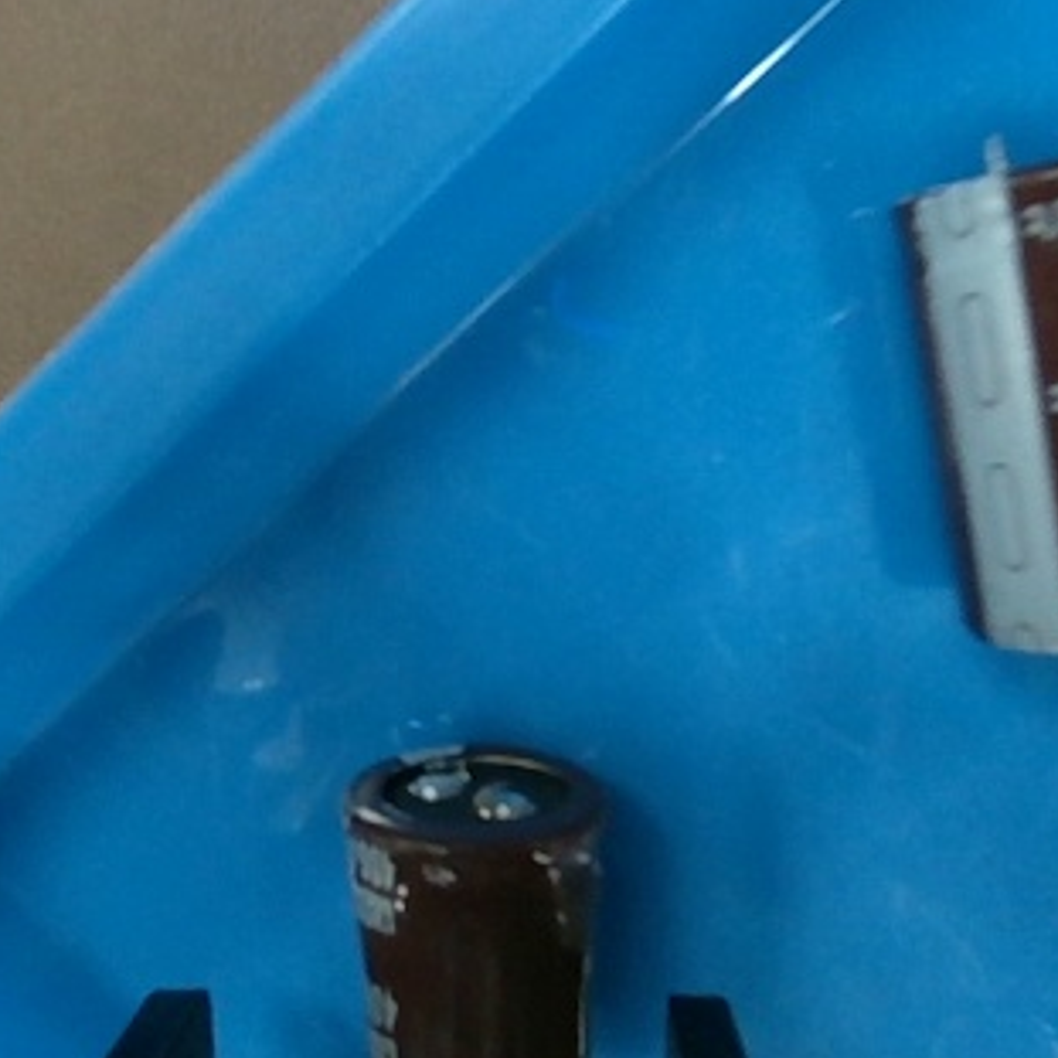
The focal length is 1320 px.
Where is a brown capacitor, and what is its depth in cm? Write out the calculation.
Pixel: (474, 1039)
Edge pixels: (369, 1037), (590, 1037)
Size in the image = 590 - 369 = 221 px
Real size: about 2.4 cm
Distance = focal length * real size / size in the image = 1320 * 2.4 / 221 = 14.3 cm
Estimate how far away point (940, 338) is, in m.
0.127
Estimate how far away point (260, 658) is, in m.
0.162
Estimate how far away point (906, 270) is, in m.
0.144
